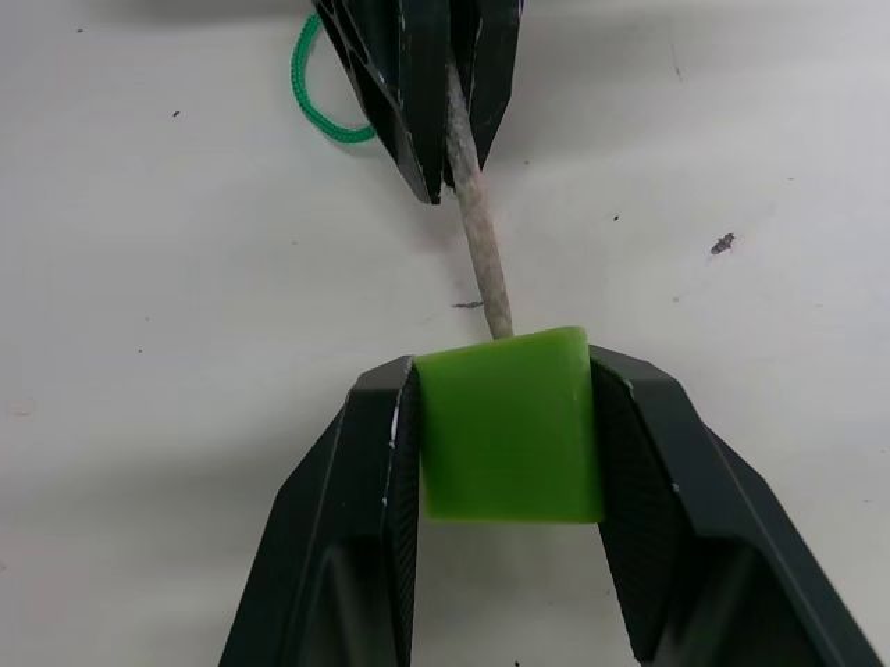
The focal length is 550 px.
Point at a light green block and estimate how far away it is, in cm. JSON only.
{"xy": [509, 424], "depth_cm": 8.3}
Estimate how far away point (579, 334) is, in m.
0.08
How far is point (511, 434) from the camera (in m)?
0.08
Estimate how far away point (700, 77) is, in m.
0.13
